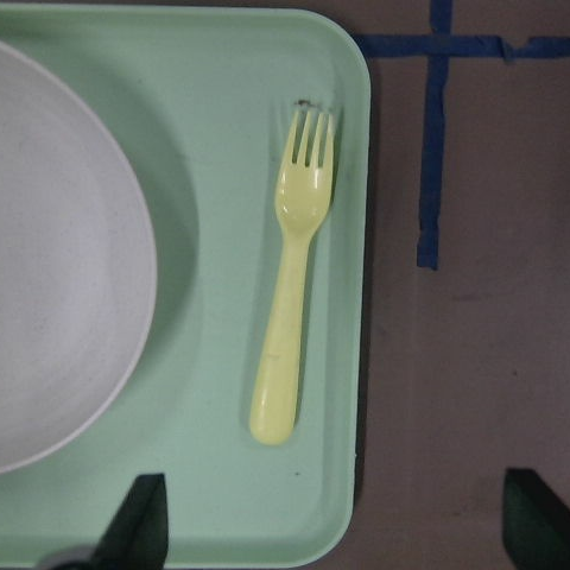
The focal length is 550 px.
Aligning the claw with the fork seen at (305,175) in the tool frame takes 0 inches to the left and 4 inches up.
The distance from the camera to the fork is 10 inches.
